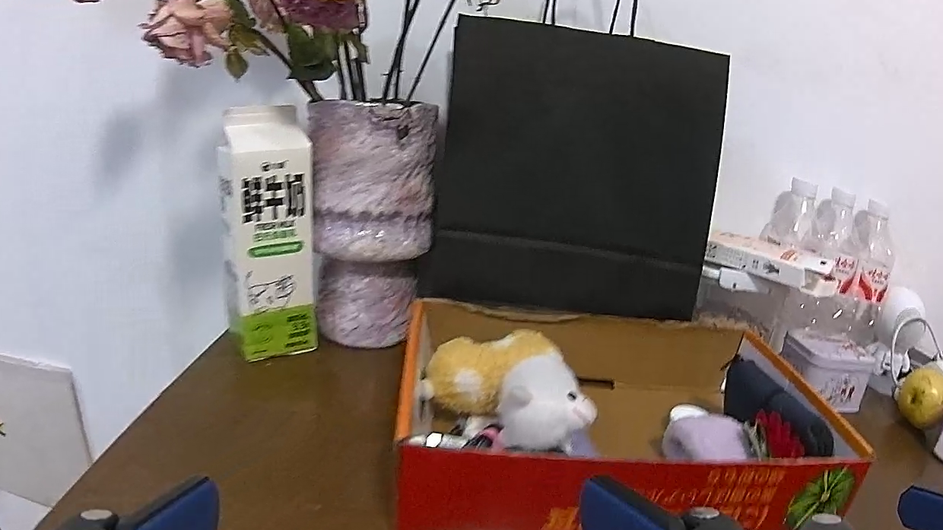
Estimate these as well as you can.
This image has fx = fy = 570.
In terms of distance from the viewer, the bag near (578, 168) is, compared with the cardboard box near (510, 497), farther.
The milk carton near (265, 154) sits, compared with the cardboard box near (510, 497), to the left in the photo.
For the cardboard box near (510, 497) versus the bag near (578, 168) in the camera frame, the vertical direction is down.
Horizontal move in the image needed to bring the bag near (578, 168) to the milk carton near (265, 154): left.
